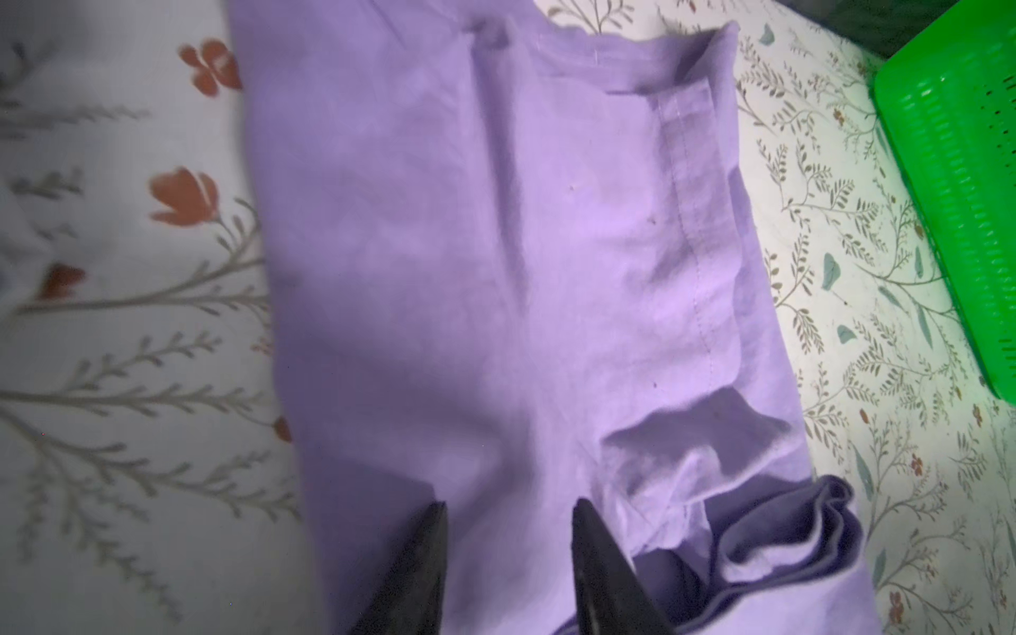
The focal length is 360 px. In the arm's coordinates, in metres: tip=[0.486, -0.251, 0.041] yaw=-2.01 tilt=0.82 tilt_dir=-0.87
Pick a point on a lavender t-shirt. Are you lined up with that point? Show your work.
Lavender t-shirt: pixel (495, 247)
Where the gripper would land, going straight down: (490, 514)
Offset right in the image ≈ 0.000 m
Offset up in the image ≈ 0.077 m
Image right, in the arm's axes = (cos(yaw), sin(yaw)) = (cos(-2.01), sin(-2.01)) = (-0.425, -0.905)
Image up, in the arm's axes = (-sin(yaw), cos(yaw)) = (0.905, -0.425)
Move = offset right × image right + offset up × image up = 0.000 × (-0.425, -0.905) + 0.077 × (0.905, -0.425) = (0.070, -0.033) m
Goal = tip + move = (0.486, -0.251) + (0.070, -0.033) = (0.556, -0.284) m
Length of the move = √(0.070² + (-0.033)²) = 0.077 m
Lined up (within 0.02 m)? 0.077 ≥ 0.02, so no
